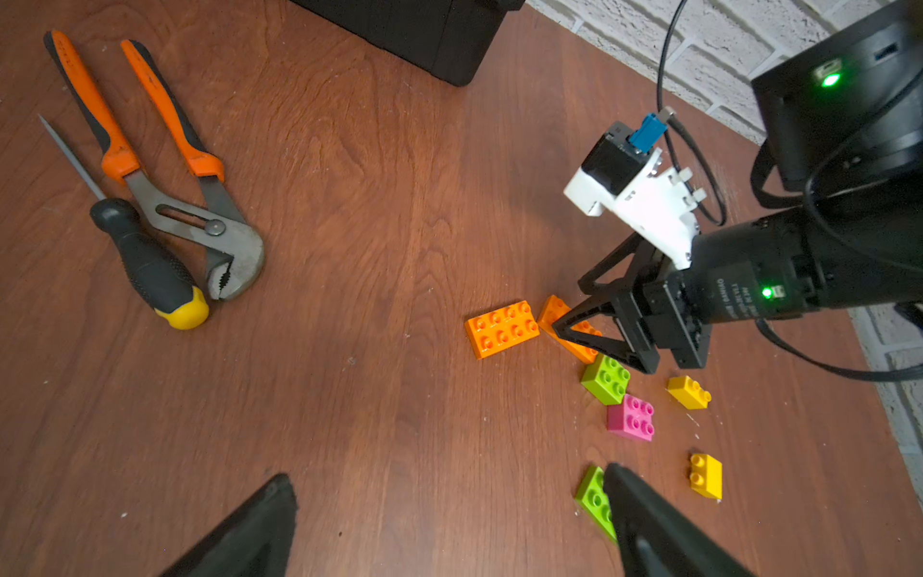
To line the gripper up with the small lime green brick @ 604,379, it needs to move 0.134 m right.
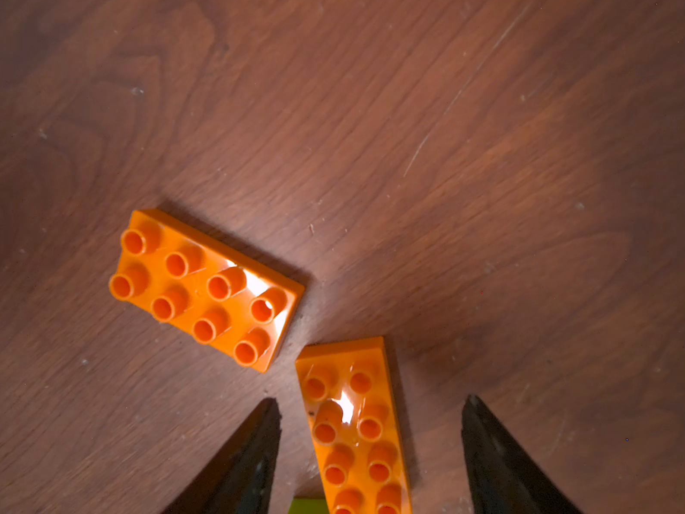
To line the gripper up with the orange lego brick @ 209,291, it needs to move 0.057 m left.
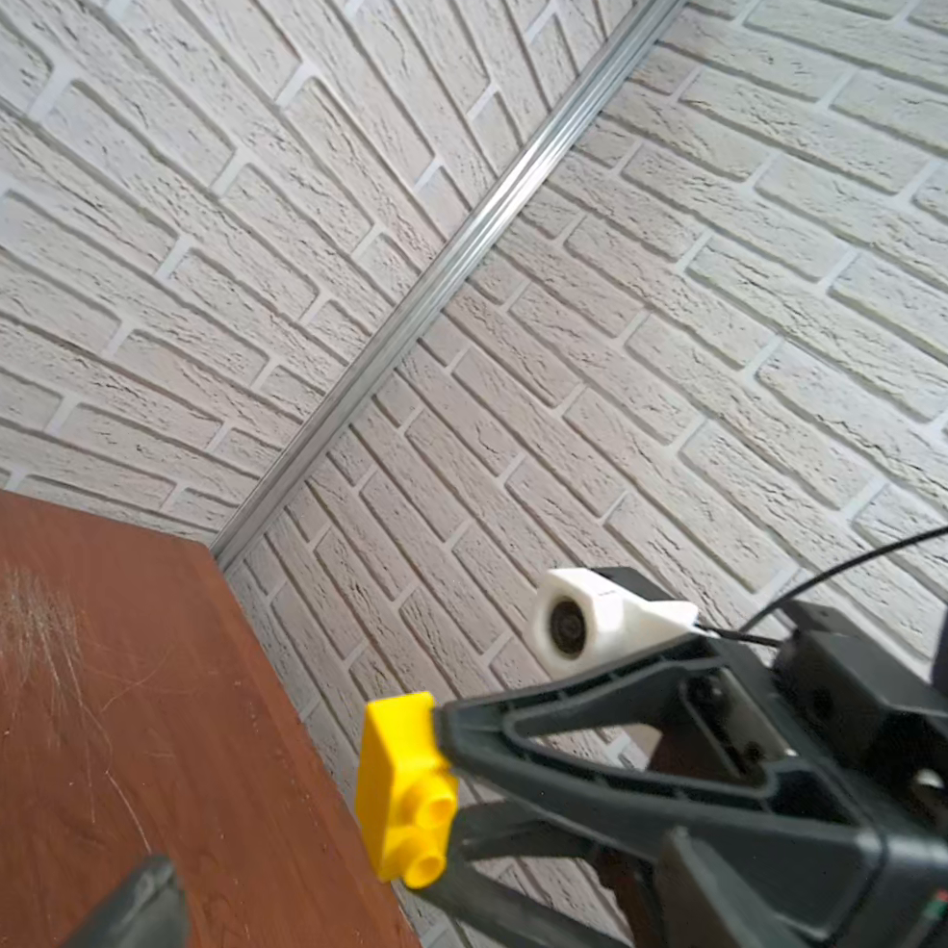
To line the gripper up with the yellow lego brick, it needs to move 0.006 m left.
